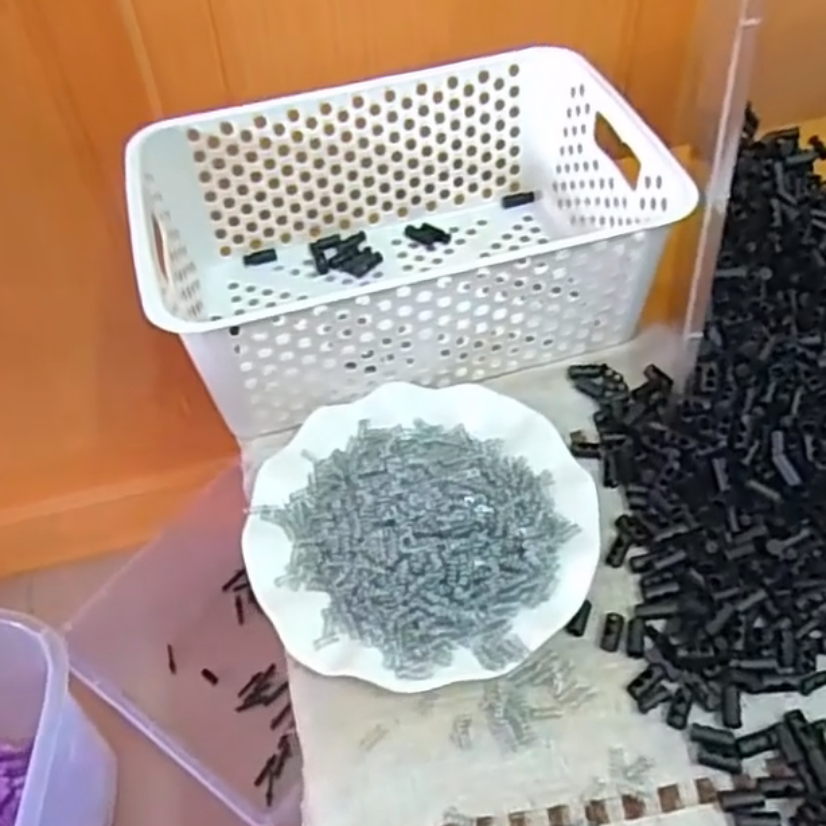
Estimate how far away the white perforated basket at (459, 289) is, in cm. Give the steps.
Endpoints: (141, 300), (698, 188)
Physical size ≈ 36.7 cm
Size in pixels = √((698 - 141)² + (300 - 188)²) = 568 px
Focal length ≈ 850 px
Depth = focal length · physical size / size in pixels = 850 · 36.7 / 568 = 54.9 cm
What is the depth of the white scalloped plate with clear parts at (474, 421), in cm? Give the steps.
Endpoints: (242, 536), (599, 536)
Physical size ≈ 19.0 cm
Size in pixels = 599 - 242 = 357 px
Depth = focal length · physical size / size in pixels = 850 · 19.0 / 357 = 45.2 cm
